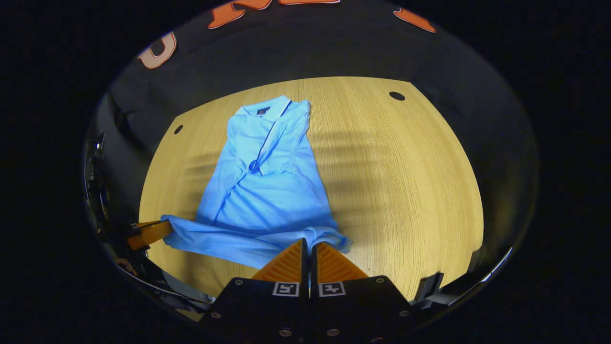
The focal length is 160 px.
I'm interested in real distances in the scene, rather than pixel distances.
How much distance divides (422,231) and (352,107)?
34.5cm

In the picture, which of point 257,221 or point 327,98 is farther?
point 327,98

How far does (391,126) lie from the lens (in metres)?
0.29

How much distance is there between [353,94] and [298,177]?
0.32 m

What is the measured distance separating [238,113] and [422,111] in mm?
534

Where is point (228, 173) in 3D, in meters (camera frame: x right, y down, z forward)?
(-0.152, -0.006, 0.273)

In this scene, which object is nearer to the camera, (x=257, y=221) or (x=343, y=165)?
(x=257, y=221)

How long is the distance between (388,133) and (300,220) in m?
0.27

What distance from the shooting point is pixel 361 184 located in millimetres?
244

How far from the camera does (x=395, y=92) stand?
0.35 m

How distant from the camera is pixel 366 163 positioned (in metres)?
0.26

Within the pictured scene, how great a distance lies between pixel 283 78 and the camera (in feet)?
1.44

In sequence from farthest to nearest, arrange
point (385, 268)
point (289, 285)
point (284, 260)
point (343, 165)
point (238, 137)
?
1. point (238, 137)
2. point (343, 165)
3. point (385, 268)
4. point (284, 260)
5. point (289, 285)

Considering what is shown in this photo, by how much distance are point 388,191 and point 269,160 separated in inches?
8.69

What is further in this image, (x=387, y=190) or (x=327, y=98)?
(x=327, y=98)

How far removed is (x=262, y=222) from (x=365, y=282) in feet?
0.64

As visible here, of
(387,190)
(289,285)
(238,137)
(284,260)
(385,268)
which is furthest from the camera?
(238,137)

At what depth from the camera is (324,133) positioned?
30.7 centimetres

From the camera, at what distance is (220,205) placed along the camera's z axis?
244mm

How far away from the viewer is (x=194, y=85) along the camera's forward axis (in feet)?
1.18

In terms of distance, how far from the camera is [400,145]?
26.6 cm

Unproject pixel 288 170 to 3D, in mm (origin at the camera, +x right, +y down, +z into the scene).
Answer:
(-33, -11, 269)

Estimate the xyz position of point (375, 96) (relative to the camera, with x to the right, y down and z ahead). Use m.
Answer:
(0.197, -0.257, 0.350)
